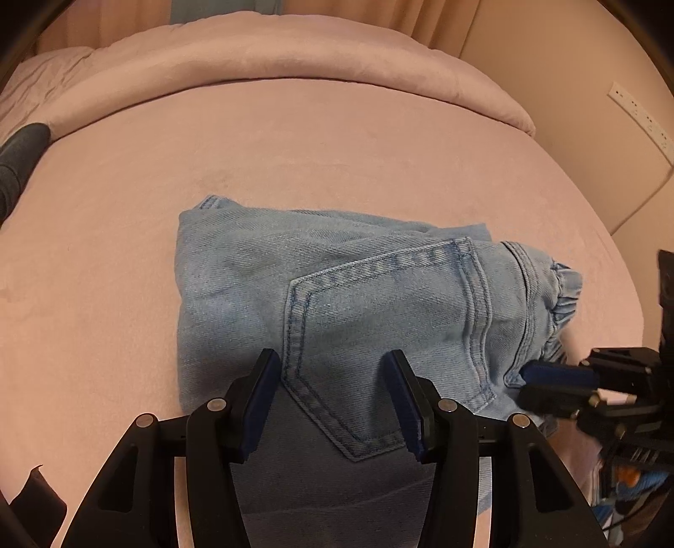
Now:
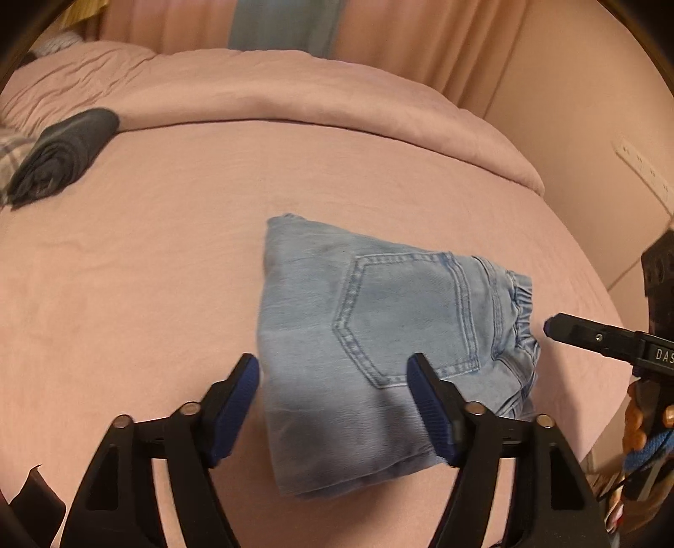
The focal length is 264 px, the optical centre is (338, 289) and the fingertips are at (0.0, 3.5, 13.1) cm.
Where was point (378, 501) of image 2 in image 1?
out of view
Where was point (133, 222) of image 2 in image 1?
[53, 242]
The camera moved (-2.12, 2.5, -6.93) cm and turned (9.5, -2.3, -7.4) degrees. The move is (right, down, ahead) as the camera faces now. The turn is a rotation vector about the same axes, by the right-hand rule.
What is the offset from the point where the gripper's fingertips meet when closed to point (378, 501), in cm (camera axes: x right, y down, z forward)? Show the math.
Match in image 1: out of view, so can't triangulate
Depth ≈ 12.2 cm
Right of the camera ≈ 2.5 cm
Down from the camera ≈ 13.1 cm
From the fingertips = (right, down, depth) − fingertips = (2.5, 13.1, 12.2) − (0.0, 3.5, 13.1) = (2.5, 9.6, -0.9) cm
Would closing now pinch that exact spot? no
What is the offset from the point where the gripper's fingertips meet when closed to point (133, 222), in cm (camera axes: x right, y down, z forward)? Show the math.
Match in image 1: (53, 242)
Lens distortion: too large to triangulate
Depth ≈ 19.7 cm
Right of the camera ≈ -20.4 cm
Down from the camera ≈ -6.7 cm
From the fingertips = (right, down, depth) − fingertips = (-20.4, -6.7, 19.7) − (0.0, 3.5, 13.1) = (-20.4, -10.2, 6.6) cm
Would closing now pinch that exact spot? no
